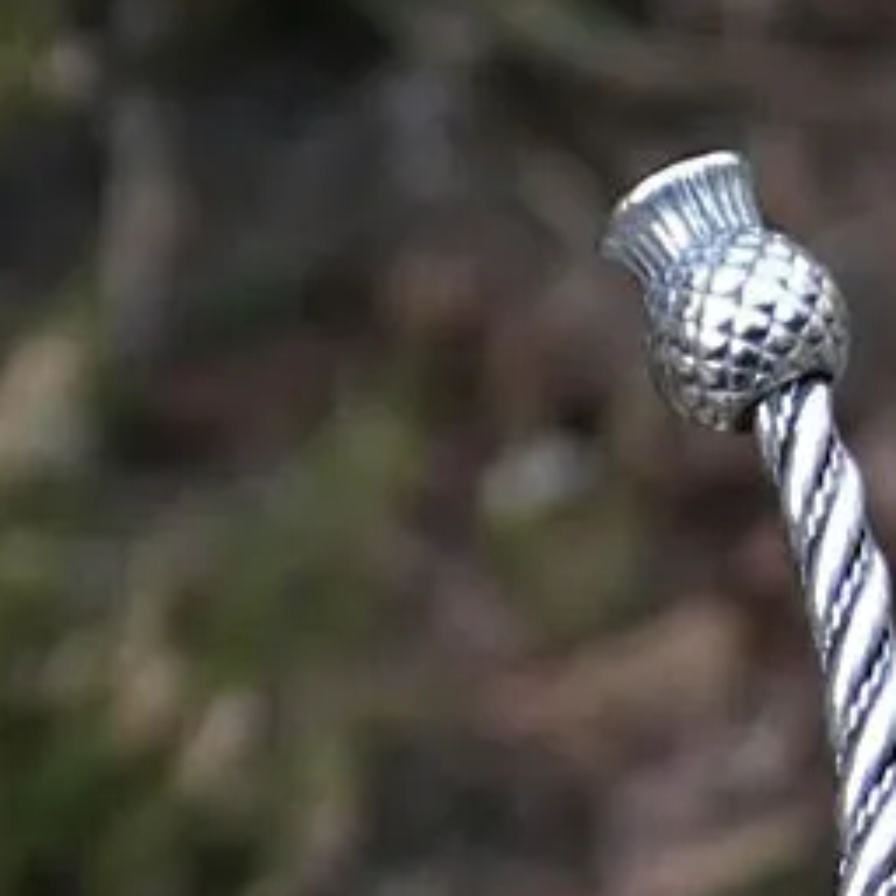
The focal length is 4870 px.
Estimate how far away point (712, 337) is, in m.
0.217
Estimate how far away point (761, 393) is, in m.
0.218
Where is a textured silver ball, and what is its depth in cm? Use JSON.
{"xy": [726, 295], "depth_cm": 21.7}
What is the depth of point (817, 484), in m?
0.217
